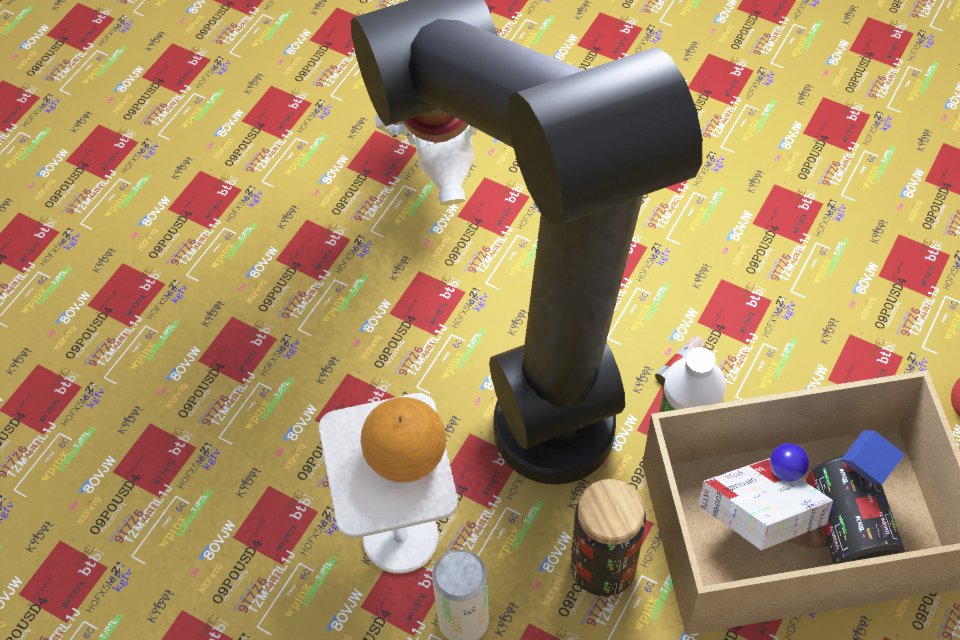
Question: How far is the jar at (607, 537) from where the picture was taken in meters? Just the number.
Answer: 1.32

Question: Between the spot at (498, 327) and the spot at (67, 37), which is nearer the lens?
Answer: spot at (498, 327)

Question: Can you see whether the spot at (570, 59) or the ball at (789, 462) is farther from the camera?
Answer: spot at (570, 59)

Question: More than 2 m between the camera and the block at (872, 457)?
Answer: No

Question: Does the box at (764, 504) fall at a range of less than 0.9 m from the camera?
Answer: No

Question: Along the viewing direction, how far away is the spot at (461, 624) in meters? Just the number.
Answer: 1.37

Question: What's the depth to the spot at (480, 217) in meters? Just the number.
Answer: 1.72

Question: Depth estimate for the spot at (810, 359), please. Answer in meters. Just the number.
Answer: 1.60

